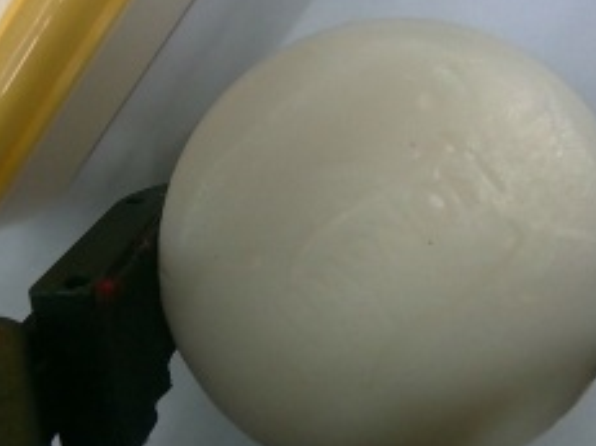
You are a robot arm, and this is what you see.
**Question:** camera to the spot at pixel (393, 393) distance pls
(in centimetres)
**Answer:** 7.2

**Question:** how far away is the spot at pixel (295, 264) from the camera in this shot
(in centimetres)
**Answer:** 7.2

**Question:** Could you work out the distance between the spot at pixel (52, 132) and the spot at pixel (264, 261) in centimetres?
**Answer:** 3.9

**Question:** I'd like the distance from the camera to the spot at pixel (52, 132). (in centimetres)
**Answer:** 8.5

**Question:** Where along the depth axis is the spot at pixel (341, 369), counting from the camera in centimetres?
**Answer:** 7.2

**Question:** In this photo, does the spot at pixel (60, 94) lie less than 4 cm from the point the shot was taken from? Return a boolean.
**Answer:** false

